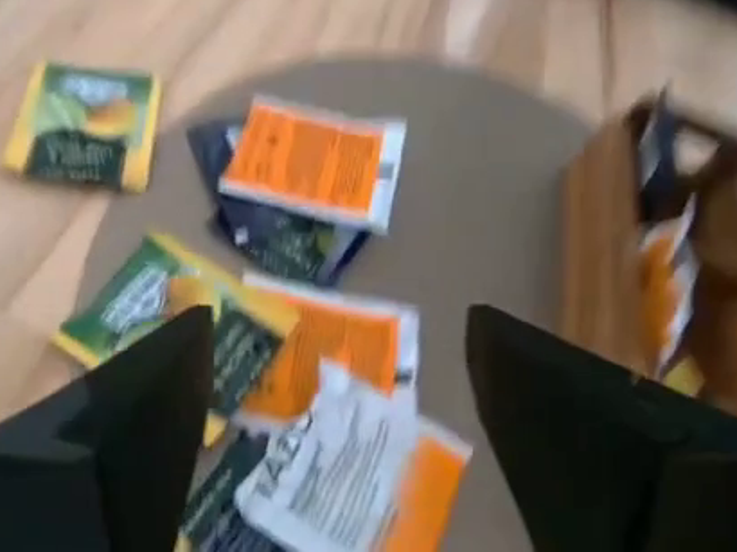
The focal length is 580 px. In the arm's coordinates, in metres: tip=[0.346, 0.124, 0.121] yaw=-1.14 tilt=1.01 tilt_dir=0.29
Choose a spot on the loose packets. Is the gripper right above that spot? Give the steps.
Loose packets: pixel (313, 166)
Going straight down, the gripper lands at: (249, 493)
Error right in the image ~ 0.025 m
Error up in the image ~ 0.149 m
Image right, in the arm's axes = (cos(yaw), sin(yaw)) = (cos(-1.14), sin(-1.14)) = (0.418, -0.909)
Image up, in the arm's axes = (-sin(yaw), cos(yaw)) = (0.909, 0.418)
Move = error right * image right + error up * image up = 0.025 * (0.418, -0.909) + 0.149 * (0.909, 0.418) = (0.146, 0.040) m
Target = tip + move = (0.346, 0.124) + (0.146, 0.040) = (0.492, 0.164) m
Length of the move = sqrt(0.146**2 + 0.040**2) = 0.151 m
Lined up (within 0.02 m)? 0.151 >= 0.02, so no
